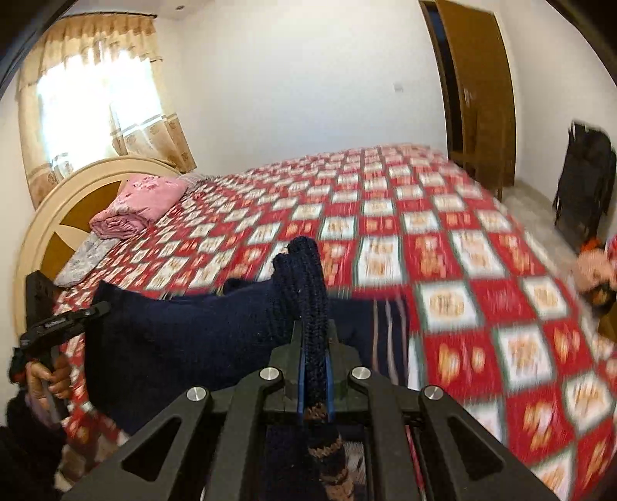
Distance, the surface at 372,194 to the surface at 399,380?
Answer: around 0.56 meters
Out of the surface at 416,110 and the surface at 265,233, which one is the farther away?
Answer: the surface at 416,110
Work out how far the surface at 343,88 is from the camera's viewpoint.
Answer: around 1.65 meters
How far is the surface at 382,121 from where the picture was taken?
Answer: around 1.80 meters
For this image, determine the depth of the surface at 399,380.
Answer: around 0.22 meters
